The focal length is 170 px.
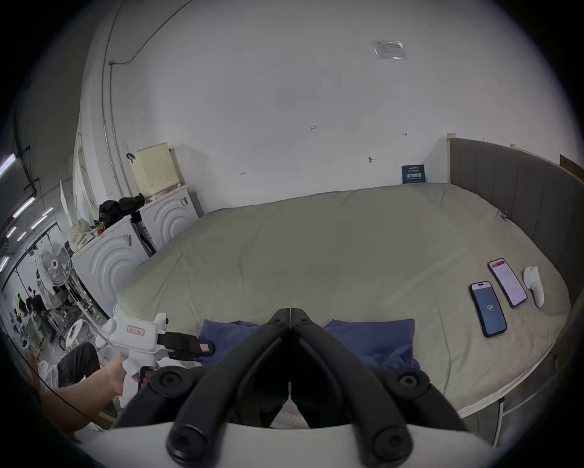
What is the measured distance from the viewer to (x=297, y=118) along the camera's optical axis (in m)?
1.007

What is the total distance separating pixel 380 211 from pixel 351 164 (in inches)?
20.88

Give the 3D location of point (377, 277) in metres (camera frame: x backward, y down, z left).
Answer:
(-0.399, 0.110, -0.219)

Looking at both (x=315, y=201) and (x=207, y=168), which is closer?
(x=315, y=201)

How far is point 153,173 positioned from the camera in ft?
3.847

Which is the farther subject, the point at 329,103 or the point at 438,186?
the point at 329,103

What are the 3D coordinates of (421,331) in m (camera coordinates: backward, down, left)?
(-0.240, 0.189, -0.253)

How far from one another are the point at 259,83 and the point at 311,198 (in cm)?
94.6

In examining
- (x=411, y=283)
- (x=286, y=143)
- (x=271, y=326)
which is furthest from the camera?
(x=286, y=143)

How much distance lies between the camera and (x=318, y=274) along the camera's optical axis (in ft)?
1.537

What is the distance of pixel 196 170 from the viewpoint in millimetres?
1428

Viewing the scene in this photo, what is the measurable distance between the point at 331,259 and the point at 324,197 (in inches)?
25.41

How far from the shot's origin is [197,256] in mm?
752

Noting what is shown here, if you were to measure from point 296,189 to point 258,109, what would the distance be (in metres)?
0.677

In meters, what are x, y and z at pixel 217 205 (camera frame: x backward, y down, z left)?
(-1.560, -0.279, 0.722)

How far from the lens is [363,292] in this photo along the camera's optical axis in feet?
1.225

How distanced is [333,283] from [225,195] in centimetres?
135.9

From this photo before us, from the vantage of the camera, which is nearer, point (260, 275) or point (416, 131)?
point (260, 275)

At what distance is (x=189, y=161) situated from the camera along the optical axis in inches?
55.02

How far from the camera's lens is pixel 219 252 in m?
0.736

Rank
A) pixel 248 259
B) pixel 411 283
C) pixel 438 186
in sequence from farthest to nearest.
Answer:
pixel 438 186 > pixel 248 259 > pixel 411 283

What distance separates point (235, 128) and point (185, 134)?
1.932 ft

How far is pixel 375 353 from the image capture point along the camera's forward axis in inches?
8.80
